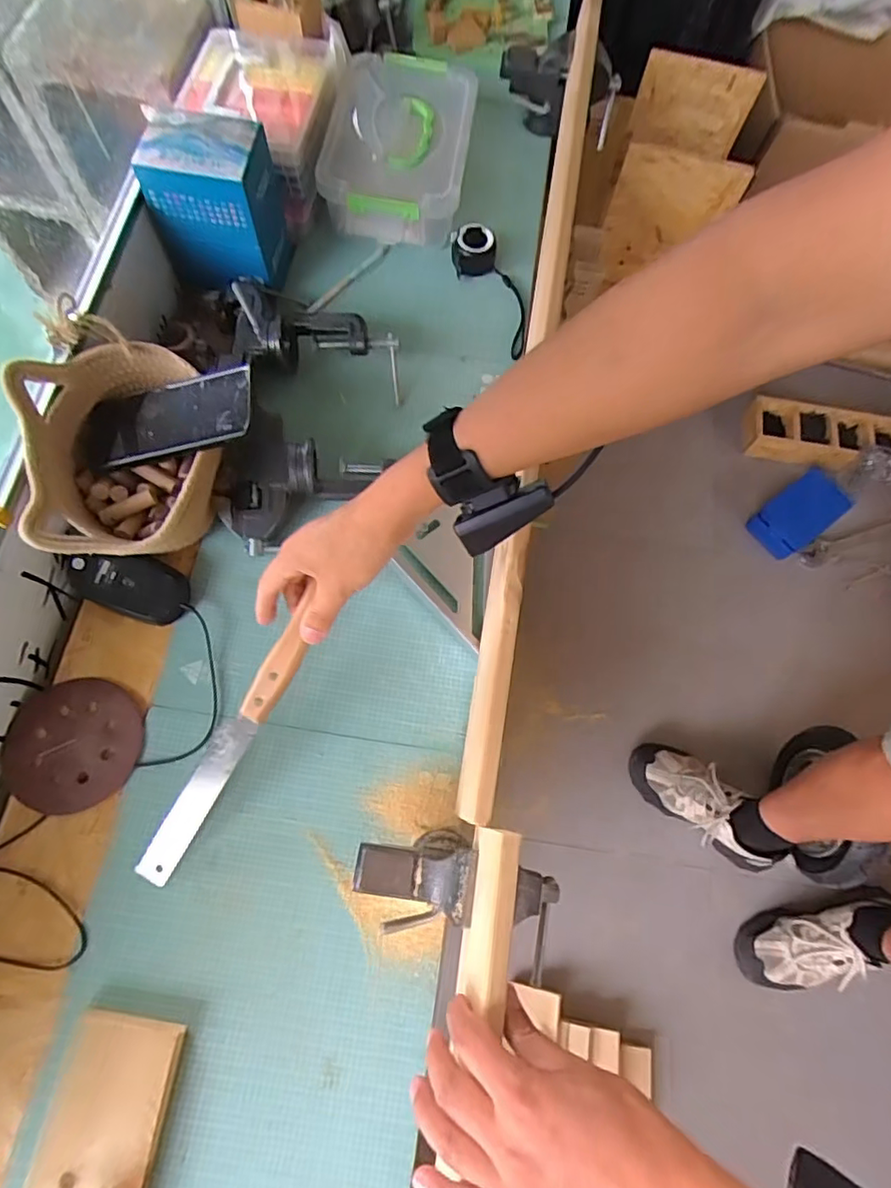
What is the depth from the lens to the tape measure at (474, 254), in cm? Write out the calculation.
Opposite edges: (473, 223), (473, 278)
True size across the line of sight ≈ 6.7 cm
Apparent size = 278 − 223 = 55 px
Focal length ≈ 580 px
Depth = focal length × true size / apparent size = 580 × 6.7 / 55 = 70.7 cm
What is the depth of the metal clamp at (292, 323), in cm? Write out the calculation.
Opposite edges: (235, 318), (398, 365)
True size across the line of sight ≈ 18.8 cm
Apparent size = √((398 − 235)² + (365 − 318)²) = 170 px
Depth = focal length × true size / apparent size = 580 × 18.8 / 170 = 64.1 cm
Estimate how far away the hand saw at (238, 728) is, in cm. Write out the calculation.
Opposite edges: (310, 589), (137, 874)
True size across the line of sight ≈ 28.2 cm
Apparent size = √((310 − 137)² + (874 − 589)²) = 333 px
Depth = focal length × true size / apparent size = 580 × 28.2 / 333 = 49.1 cm
